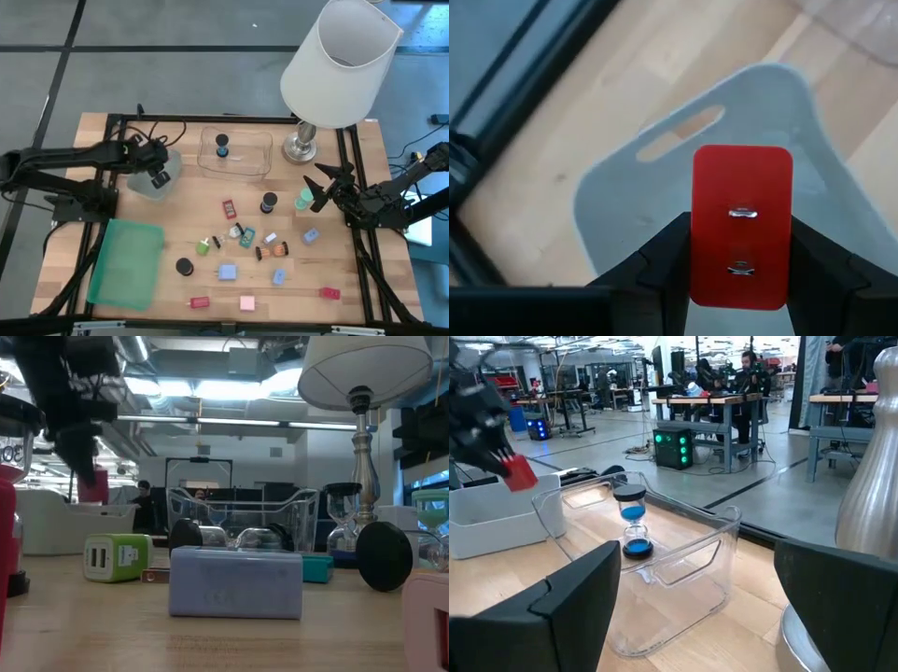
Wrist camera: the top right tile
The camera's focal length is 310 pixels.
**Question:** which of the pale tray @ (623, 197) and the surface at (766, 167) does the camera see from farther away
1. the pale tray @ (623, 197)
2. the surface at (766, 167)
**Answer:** 1. the pale tray @ (623, 197)

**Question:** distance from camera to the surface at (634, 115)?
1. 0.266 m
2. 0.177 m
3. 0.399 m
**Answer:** 1. 0.266 m

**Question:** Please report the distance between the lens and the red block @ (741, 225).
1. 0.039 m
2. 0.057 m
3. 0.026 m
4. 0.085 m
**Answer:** 4. 0.085 m

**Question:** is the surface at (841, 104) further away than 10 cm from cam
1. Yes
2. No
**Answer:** 1. Yes

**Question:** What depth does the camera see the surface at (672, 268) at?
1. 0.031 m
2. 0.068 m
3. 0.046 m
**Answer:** 2. 0.068 m

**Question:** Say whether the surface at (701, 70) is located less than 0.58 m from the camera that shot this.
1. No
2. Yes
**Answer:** 2. Yes

